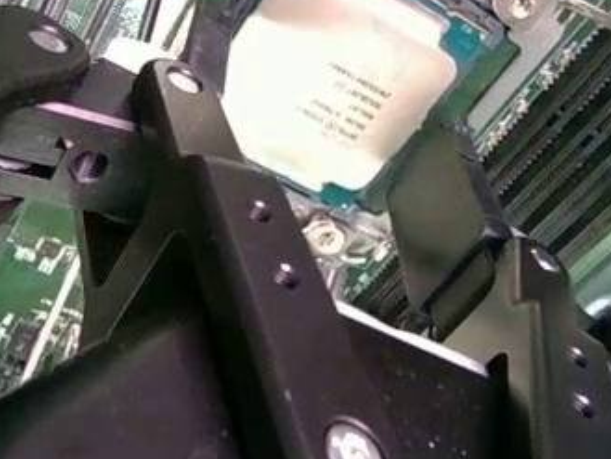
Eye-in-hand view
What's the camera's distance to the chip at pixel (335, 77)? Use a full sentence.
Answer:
As far as I can tell, the chip at pixel (335, 77) is 5.9 in from the camera.
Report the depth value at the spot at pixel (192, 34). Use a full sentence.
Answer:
The spot at pixel (192, 34) is at a depth of 5.5 in.
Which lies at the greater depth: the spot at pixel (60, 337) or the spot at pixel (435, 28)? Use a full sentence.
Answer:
Of the two, the spot at pixel (60, 337) and the spot at pixel (435, 28), the farther is the spot at pixel (60, 337).
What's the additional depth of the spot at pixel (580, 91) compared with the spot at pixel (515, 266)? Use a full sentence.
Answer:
Depth-wise, the spot at pixel (580, 91) exceeds the spot at pixel (515, 266) by 1.6 in.
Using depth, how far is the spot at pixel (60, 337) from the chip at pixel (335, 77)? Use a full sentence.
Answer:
The direct distance between the spot at pixel (60, 337) and the chip at pixel (335, 77) works out to 4.5 in.
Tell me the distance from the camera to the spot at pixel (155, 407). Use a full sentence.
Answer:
The camera sees the spot at pixel (155, 407) at a depth of 2.6 in.
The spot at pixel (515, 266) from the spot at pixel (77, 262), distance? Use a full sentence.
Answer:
The segment joining the spot at pixel (515, 266) and the spot at pixel (77, 262) has a length of 4.7 in.
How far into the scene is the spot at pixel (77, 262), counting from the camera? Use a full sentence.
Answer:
The depth at the spot at pixel (77, 262) is 7.5 in.
